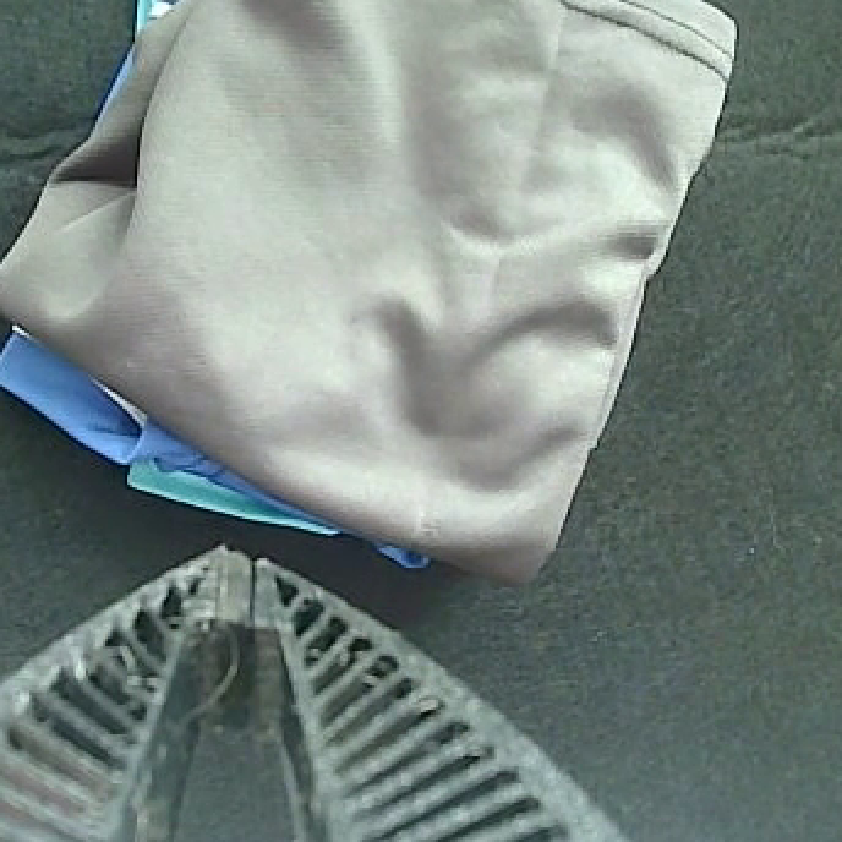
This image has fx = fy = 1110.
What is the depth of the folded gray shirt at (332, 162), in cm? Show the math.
True size ~ 15.4 cm
Endpoints: (133, 54), (634, 326)
Apparent size = sqrt((634 - 133)**2 + (326 - 54)**2) = 570 px
Depth = focal length * true size / apparent size = 1110 * 15.4 / 570 = 30.0 cm
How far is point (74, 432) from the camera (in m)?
0.29
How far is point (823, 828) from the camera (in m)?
0.38
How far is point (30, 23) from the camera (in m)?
0.33
